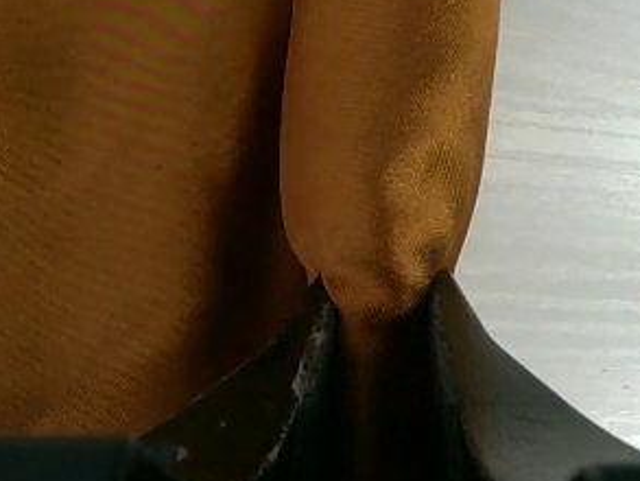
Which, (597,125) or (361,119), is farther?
(597,125)

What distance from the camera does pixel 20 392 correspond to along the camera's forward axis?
14.1cm

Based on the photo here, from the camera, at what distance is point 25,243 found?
14.0 cm

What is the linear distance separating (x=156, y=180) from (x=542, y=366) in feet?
0.285

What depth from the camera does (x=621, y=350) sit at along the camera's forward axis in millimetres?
182

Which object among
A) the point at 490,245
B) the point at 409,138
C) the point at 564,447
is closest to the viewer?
the point at 564,447

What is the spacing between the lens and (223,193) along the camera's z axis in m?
0.151

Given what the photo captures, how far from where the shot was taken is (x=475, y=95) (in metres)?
0.132

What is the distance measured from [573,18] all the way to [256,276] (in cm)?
8.6

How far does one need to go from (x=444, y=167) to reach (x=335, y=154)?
0.017 m

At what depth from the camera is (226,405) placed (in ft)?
0.309

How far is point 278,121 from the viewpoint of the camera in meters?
0.154

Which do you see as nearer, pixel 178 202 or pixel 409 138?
pixel 409 138

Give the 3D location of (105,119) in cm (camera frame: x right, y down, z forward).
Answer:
(-3.5, -2.0, 14.3)

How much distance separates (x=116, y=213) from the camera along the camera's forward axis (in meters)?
0.144

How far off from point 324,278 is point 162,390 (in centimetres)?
3.6

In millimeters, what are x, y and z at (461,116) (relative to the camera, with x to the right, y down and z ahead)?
(22, -19, 131)

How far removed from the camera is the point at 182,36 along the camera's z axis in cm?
14.7

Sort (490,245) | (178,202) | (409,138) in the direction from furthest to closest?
(490,245) → (178,202) → (409,138)

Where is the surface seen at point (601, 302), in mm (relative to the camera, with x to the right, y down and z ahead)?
(60, 13, 180)

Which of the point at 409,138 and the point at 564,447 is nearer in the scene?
the point at 564,447

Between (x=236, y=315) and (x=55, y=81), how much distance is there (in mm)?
49

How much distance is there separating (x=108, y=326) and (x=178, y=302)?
0.039 feet
